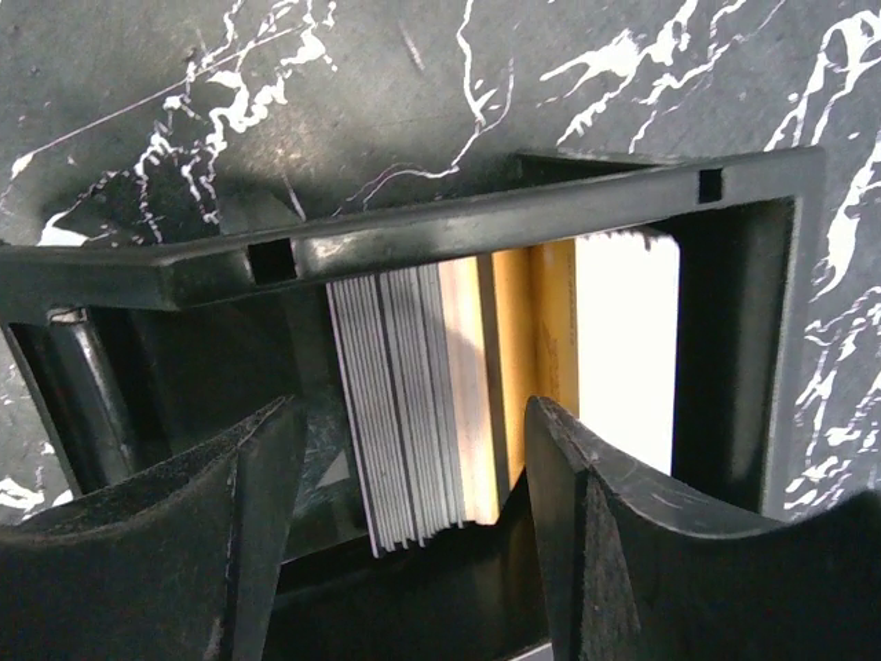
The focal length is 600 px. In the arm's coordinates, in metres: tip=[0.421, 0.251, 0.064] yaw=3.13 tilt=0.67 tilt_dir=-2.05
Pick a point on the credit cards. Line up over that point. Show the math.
Credit cards: pixel (449, 400)
Spot straight below the gripper: (404, 398)
Gap right in the picture ≈ 0.012 m
Gap up in the picture ≈ -0.002 m
Picture right, in the arm's axes = (cos(yaw), sin(yaw)) = (cos(3.13), sin(3.13)) = (-1.000, 0.012)
Picture up, in the arm's axes = (-sin(yaw), cos(yaw)) = (-0.012, -1.000)
Move = gap right × picture right + gap up × picture up = 0.012 × (-1.000, 0.012) + (-0.002) × (-0.012, -1.000) = (-0.012, 0.002) m
Target = tip + move = (0.421, 0.251) + (-0.012, 0.002) = (0.409, 0.253) m
Distance to move = √((-0.012)² + 0.002²) = 0.012 m
Lined up before the move (within 0.02 m)? 0.012 < 0.02, so yes
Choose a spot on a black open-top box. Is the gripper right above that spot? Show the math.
Black open-top box: pixel (409, 241)
Spot straight below the gripper: (404, 398)
Gap right in the picture ≈ -0.010 m
Gap up in the picture ≈ 0.046 m
Picture right, in the arm's axes = (cos(yaw), sin(yaw)) = (cos(3.13), sin(3.13)) = (-1.000, 0.012)
Picture up, in the arm's axes = (-sin(yaw), cos(yaw)) = (-0.012, -1.000)
Move = gap right × picture right + gap up × picture up = -0.010 × (-1.000, 0.012) + 0.046 × (-0.012, -1.000) = (0.009, -0.046) m
Target = tip + move = (0.421, 0.251) + (0.009, -0.046) = (0.430, 0.205) m
Distance to move = √(0.009² + (-0.046)²) = 0.047 m
Lined up (within 0.02 m)? 0.047 ≥ 0.02, so no
